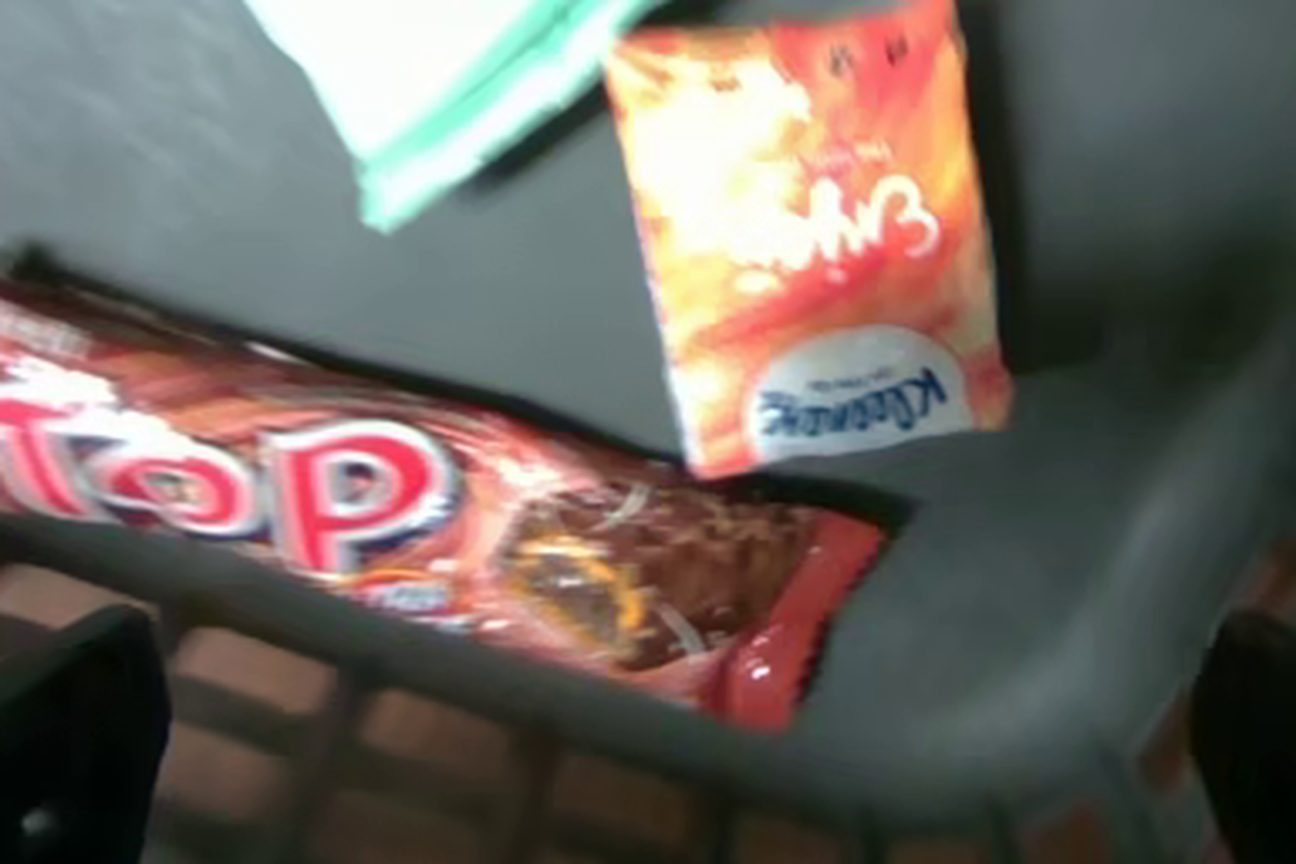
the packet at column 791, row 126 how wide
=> 0.053m
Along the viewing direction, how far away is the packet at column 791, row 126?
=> 0.167m
